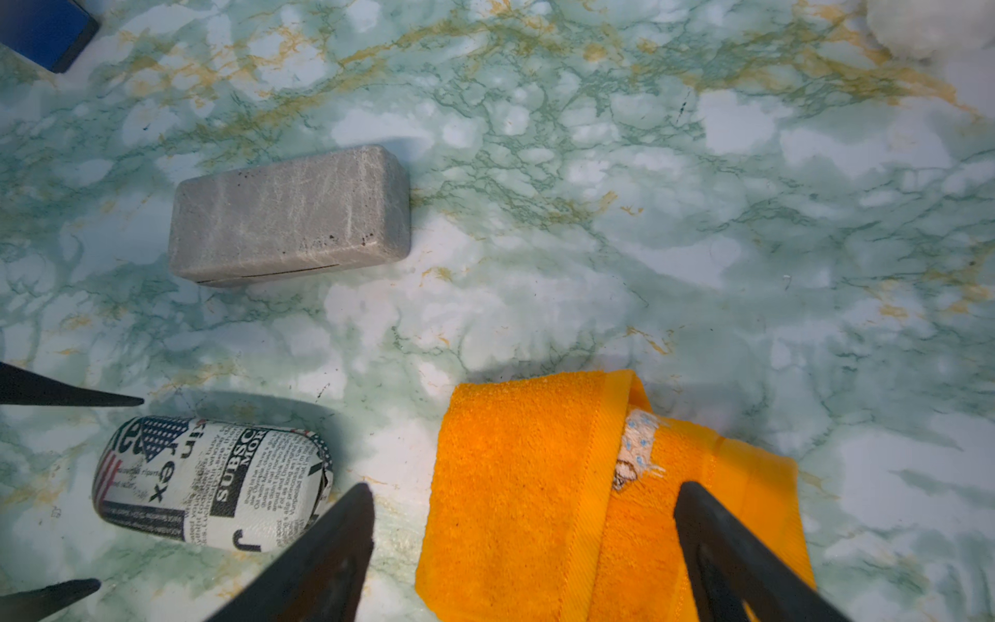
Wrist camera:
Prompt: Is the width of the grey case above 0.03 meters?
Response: yes

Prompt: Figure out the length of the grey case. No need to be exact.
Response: approximately 0.17 meters

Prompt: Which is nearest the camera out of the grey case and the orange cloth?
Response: the orange cloth

